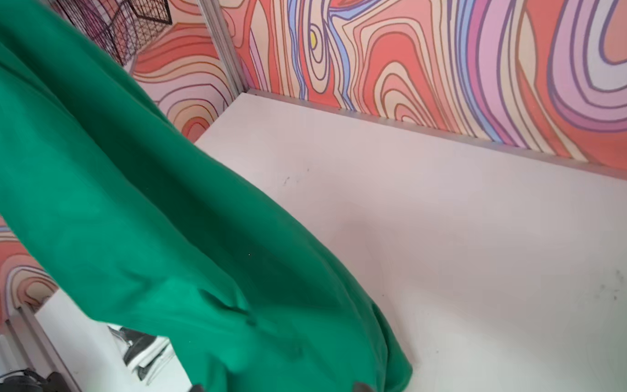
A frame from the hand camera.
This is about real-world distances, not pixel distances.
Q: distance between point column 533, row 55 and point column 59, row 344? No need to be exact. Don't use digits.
Nine hundred two millimetres.

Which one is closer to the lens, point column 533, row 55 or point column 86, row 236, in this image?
Point column 86, row 236.

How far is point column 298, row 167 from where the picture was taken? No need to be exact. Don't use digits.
Six hundred fifty-six millimetres.

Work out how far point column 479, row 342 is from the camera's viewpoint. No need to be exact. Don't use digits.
Four hundred four millimetres.

